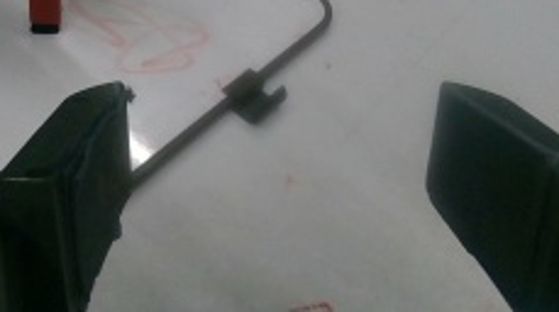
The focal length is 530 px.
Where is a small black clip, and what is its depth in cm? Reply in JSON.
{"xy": [255, 103], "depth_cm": 19.9}
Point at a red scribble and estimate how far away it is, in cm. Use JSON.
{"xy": [157, 40], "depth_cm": 21.3}
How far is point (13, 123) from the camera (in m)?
0.18
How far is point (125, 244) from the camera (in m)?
0.16
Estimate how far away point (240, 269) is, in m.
0.16
